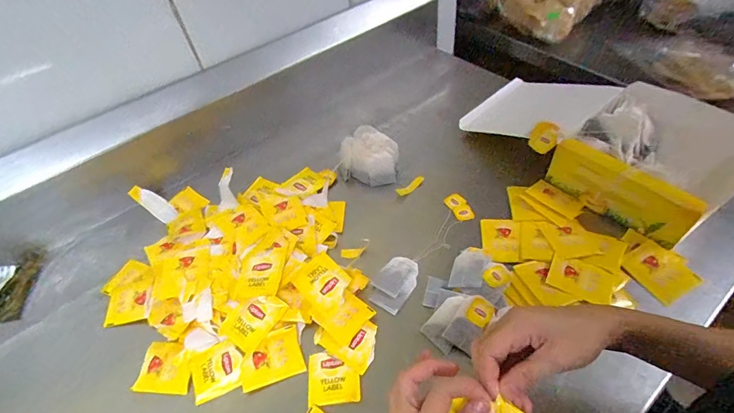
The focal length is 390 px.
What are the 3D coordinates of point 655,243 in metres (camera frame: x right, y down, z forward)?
(0.372, 0.047, 0.503)

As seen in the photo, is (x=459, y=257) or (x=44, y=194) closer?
(x=459, y=257)

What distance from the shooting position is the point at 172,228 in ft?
1.990

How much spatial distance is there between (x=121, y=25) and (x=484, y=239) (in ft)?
1.969

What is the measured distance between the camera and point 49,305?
539 millimetres

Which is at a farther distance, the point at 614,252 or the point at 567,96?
the point at 567,96

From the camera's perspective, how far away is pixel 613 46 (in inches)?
39.56

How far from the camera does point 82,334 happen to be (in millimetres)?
513

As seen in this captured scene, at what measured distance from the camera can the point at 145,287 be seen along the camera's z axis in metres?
0.524

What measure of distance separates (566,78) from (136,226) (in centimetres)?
108.5

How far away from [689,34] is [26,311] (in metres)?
1.189

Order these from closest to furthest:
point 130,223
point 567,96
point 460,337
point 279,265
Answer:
point 460,337, point 279,265, point 130,223, point 567,96

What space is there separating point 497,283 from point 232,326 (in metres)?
0.326

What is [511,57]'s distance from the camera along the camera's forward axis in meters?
1.055

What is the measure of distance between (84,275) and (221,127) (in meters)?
0.312

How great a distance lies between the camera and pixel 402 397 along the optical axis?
29.2 cm

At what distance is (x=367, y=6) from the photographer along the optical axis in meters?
0.765

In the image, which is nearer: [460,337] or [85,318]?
[460,337]

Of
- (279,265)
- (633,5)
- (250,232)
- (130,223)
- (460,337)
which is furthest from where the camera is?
(633,5)

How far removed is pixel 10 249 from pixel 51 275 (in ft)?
0.250

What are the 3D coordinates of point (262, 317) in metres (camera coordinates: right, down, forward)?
(-0.127, 0.135, 0.474)

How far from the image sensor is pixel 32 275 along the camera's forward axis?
0.570 meters

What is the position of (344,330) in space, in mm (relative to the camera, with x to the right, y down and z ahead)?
(-27, 147, 463)
